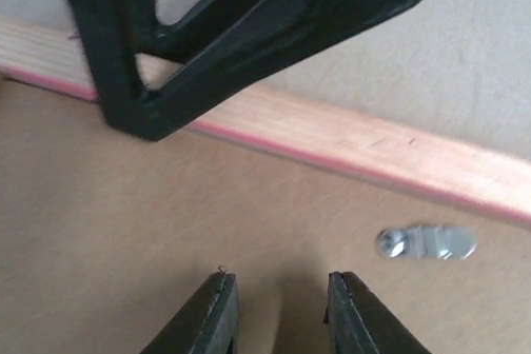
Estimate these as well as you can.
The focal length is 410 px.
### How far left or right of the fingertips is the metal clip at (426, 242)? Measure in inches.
right: 1.6 in

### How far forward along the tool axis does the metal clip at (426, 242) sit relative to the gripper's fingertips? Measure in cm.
2.0 cm

